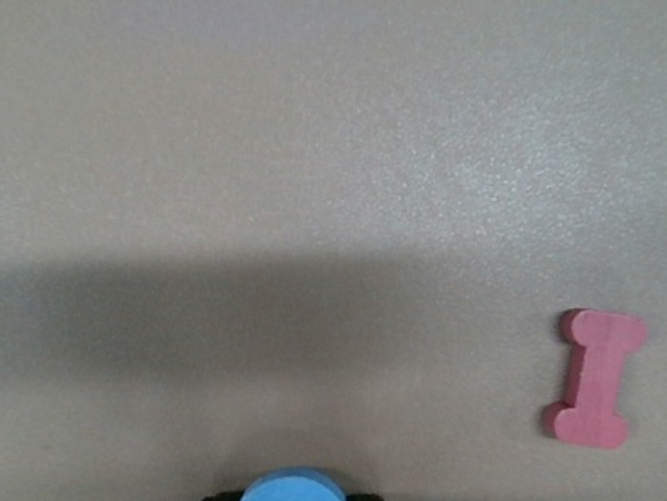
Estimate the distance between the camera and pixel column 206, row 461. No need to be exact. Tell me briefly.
About 151 millimetres.
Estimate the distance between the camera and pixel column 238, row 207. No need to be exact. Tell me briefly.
About 149 millimetres.
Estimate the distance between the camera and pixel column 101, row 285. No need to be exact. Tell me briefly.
About 151 millimetres.
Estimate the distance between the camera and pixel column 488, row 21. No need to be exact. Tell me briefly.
About 146 millimetres.
